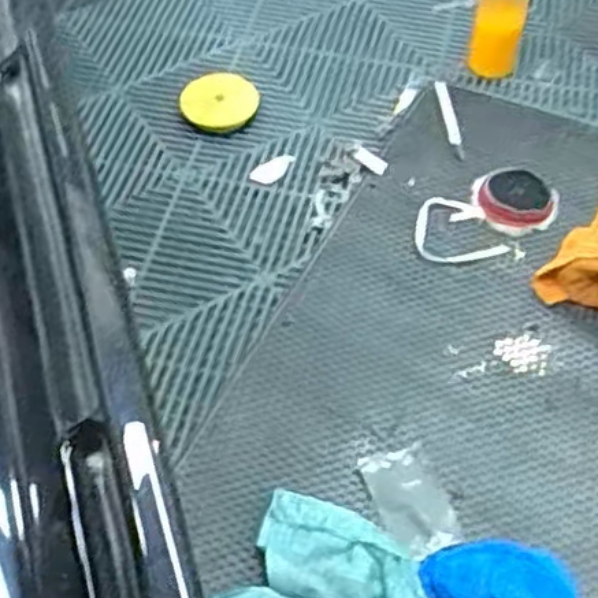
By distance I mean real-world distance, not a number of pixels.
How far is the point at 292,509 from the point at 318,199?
419 mm

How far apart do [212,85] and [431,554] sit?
2.246 ft

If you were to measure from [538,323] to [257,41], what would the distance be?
575 millimetres

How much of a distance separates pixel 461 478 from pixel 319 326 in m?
0.239

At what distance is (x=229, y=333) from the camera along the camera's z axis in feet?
3.378

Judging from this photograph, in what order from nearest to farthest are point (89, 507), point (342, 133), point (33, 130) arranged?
point (89, 507)
point (33, 130)
point (342, 133)

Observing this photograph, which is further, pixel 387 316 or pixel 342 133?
pixel 342 133

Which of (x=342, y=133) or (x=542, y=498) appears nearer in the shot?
(x=542, y=498)

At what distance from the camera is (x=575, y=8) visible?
1.421 metres

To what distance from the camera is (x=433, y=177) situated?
1.148 metres

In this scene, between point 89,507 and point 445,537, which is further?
point 445,537

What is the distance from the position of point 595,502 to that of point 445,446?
149mm

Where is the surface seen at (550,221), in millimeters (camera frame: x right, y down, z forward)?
(291, -90, 1082)

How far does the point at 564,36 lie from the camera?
54.67 inches

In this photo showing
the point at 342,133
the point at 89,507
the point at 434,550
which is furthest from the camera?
the point at 342,133

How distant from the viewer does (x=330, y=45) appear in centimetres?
132.7

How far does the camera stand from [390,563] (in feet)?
2.674

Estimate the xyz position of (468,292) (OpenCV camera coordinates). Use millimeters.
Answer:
(188, -7, 1036)

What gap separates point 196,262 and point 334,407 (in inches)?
10.76

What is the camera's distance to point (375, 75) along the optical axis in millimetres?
1294

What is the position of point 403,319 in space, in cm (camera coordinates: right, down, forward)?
(11.3, 2.3, 101.4)

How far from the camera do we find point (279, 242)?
110.2 cm

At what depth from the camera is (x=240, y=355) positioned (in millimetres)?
1015
